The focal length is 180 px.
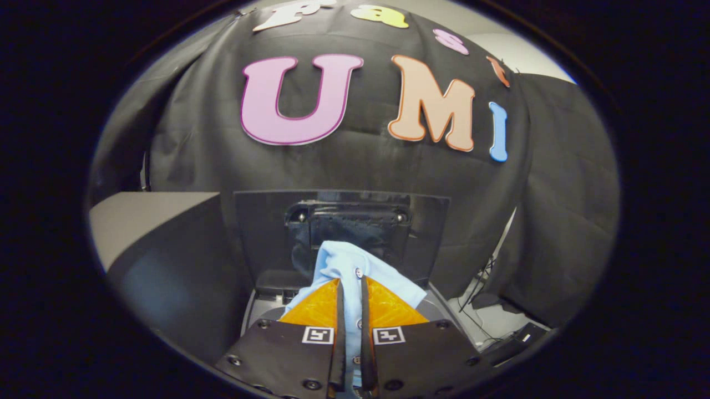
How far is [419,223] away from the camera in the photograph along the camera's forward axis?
290 millimetres

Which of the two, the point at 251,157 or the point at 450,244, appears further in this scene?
the point at 450,244

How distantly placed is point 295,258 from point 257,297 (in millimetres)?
142

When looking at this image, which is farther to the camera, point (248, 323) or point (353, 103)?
point (353, 103)

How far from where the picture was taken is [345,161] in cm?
42.7

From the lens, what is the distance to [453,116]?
41.4 cm

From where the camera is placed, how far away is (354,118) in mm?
385

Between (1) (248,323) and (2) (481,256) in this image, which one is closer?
(1) (248,323)

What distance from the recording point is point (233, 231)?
0.445 meters

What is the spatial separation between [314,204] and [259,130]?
299 millimetres

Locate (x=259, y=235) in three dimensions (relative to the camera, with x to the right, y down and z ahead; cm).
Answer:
(-14.8, 5.0, 24.1)

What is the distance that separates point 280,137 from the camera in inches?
14.78

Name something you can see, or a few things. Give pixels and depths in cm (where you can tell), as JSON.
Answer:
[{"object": "dark box", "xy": [513, 339]}, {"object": "black hinge block", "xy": [348, 221], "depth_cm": 25.9}, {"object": "grey tabletop", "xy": [144, 221]}, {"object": "light blue garment", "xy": [346, 260]}]

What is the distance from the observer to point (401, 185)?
1.577 feet

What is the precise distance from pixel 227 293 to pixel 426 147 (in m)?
0.581

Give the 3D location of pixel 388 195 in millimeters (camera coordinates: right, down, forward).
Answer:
(43, -19, 264)

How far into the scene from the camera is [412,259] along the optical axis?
0.311m

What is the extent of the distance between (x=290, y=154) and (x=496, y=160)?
71.1 cm
